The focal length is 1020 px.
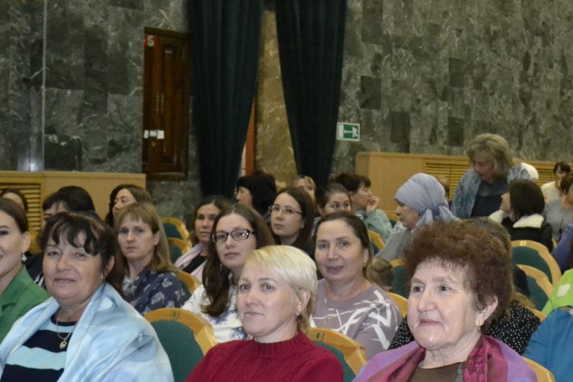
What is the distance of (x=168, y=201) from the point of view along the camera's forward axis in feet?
29.1

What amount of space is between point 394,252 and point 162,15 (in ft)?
13.0

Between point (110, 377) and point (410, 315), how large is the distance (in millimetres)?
947

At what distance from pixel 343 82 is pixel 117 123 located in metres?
2.71

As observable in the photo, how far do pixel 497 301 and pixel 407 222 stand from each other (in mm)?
3459

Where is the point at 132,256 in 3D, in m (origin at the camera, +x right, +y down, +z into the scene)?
(-0.62, 0.27, 4.27)

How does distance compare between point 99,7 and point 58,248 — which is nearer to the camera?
point 58,248

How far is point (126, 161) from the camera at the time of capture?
832 cm

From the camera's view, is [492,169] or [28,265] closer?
[28,265]

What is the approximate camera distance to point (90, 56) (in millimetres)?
8119

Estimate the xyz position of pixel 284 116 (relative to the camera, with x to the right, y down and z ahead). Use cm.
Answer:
(-1, -75, 1040)

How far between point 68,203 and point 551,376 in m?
3.58

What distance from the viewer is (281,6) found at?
9509 millimetres

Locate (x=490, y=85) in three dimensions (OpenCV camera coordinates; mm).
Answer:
(2423, -1265, 12001)

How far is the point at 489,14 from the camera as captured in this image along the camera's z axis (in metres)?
11.9

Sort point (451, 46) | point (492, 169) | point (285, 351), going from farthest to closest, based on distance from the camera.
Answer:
1. point (451, 46)
2. point (492, 169)
3. point (285, 351)

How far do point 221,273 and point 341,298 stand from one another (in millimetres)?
522

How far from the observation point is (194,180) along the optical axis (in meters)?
9.11

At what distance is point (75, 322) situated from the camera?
2.97 m

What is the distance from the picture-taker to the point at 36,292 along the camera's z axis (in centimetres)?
322

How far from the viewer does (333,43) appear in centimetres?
984

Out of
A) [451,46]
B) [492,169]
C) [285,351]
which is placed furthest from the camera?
[451,46]

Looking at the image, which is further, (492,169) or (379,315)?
(492,169)
